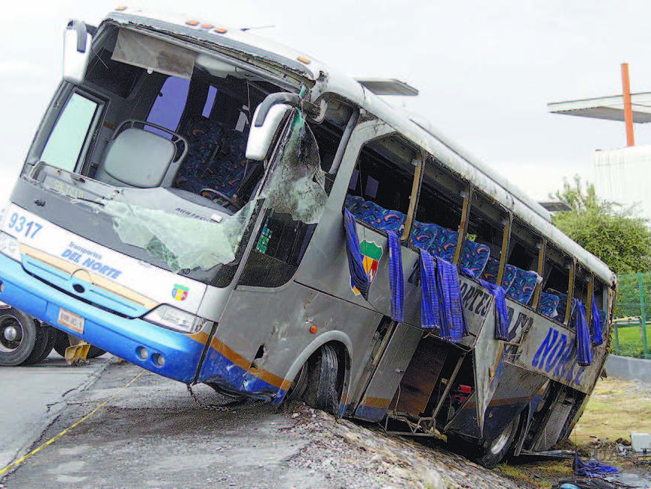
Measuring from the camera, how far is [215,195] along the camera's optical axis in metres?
7.29

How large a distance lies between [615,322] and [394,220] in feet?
45.6

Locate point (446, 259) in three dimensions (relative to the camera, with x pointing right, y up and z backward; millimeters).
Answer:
(1242, -151, -8802)

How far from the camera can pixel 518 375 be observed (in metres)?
10.2

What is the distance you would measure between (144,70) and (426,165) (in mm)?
2837

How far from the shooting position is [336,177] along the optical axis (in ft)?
23.8

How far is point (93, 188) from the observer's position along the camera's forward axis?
23.4 feet

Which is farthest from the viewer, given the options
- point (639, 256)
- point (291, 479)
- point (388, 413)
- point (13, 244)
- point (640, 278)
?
point (639, 256)

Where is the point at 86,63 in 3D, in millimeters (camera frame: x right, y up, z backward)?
(-2043, 1542, -7198)

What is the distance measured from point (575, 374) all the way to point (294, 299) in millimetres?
6239

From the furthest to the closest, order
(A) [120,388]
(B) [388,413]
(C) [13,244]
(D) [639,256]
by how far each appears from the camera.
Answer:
(D) [639,256], (A) [120,388], (B) [388,413], (C) [13,244]

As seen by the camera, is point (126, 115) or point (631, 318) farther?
point (631, 318)

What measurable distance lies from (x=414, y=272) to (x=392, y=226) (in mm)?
534

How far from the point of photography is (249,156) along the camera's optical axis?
20.4 feet

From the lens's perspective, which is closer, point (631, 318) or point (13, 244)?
point (13, 244)

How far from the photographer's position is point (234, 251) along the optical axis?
21.5 feet

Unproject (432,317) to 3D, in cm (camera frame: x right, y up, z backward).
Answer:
(103, -70, -822)

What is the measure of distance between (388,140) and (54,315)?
10.9ft

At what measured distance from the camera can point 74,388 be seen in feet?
34.9

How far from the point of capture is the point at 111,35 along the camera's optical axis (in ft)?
24.7

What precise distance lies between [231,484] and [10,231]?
327 centimetres

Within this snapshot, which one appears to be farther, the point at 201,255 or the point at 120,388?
the point at 120,388

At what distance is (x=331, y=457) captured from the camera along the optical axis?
6.23 m
